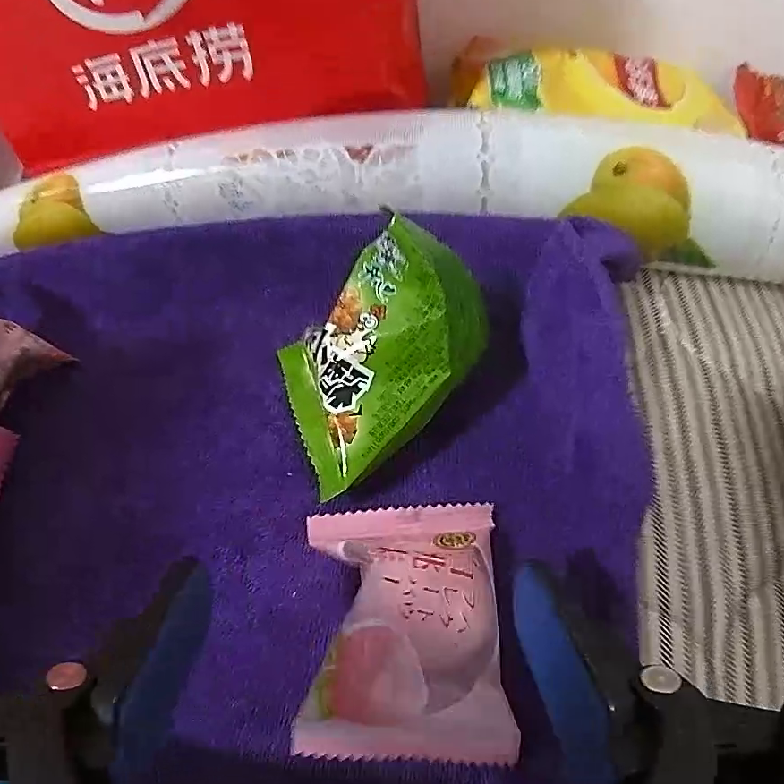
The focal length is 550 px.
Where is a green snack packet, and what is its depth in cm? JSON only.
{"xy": [404, 331], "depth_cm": 15.3}
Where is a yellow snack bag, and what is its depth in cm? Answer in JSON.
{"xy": [568, 80], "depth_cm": 22.0}
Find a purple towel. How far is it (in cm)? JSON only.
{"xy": [161, 448], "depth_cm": 19.1}
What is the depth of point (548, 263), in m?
0.175
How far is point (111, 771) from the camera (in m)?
0.060
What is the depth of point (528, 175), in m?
0.177
